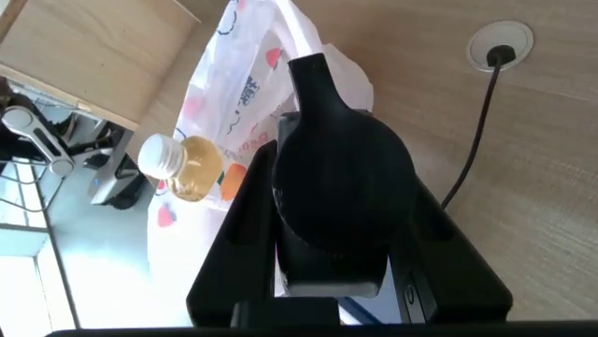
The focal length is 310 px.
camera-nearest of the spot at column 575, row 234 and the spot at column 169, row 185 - the spot at column 575, row 234
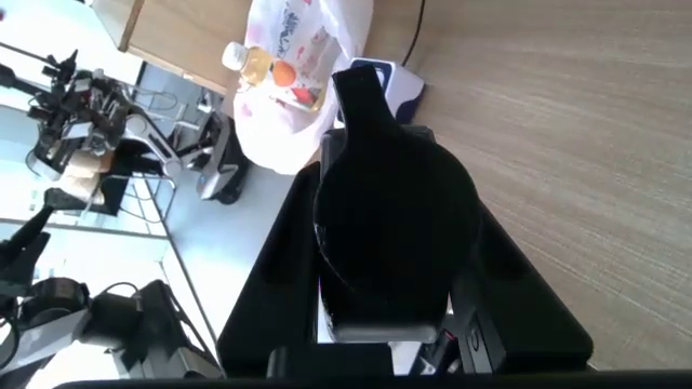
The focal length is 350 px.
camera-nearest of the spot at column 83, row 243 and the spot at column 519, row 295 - the spot at column 519, row 295
